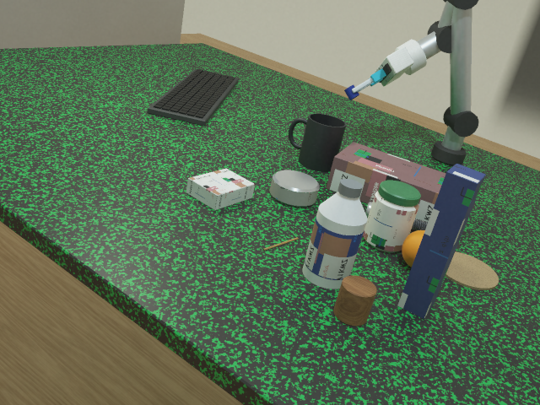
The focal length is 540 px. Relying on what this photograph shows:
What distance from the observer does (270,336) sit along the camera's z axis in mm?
621

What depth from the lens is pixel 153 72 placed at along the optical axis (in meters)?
1.506

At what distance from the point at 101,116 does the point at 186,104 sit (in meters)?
0.207

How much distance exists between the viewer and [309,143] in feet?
3.562

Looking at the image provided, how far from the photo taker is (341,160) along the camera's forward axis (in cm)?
99.7

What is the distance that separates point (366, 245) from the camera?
2.820 feet

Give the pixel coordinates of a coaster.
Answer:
(472, 272)

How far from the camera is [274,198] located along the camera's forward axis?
94.5cm

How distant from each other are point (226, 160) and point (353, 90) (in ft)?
1.169

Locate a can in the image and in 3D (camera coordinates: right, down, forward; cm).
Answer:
[294, 188], at (4.2, -2.4, 91.6)

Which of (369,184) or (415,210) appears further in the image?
(369,184)

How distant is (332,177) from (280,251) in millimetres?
272

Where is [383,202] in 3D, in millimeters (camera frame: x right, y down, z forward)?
(174, -1, 822)

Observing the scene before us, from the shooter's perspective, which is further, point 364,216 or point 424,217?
point 424,217

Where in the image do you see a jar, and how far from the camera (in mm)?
[391, 215], 818 mm

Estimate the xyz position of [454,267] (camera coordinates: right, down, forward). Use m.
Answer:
(0.291, 0.102, 0.842)

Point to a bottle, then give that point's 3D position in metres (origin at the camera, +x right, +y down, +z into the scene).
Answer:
(336, 236), at (0.086, 0.044, 0.694)

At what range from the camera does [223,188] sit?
879 millimetres

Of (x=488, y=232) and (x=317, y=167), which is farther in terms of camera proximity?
(x=317, y=167)

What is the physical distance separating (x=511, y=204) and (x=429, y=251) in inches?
22.55

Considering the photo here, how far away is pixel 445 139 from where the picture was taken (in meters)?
1.305
